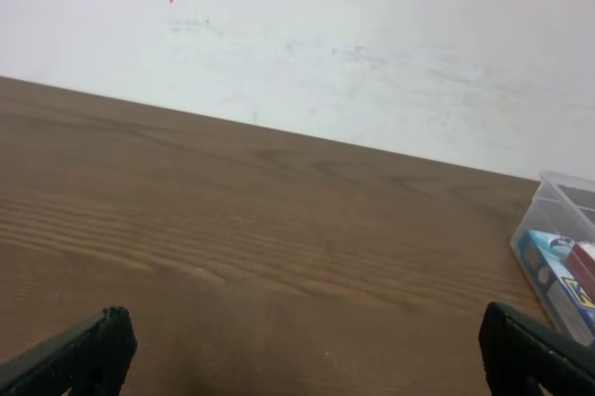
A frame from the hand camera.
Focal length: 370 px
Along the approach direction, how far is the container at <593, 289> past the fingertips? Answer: 7.6 in.
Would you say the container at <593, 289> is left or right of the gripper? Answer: Right.
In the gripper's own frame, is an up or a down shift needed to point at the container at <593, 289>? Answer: Down.
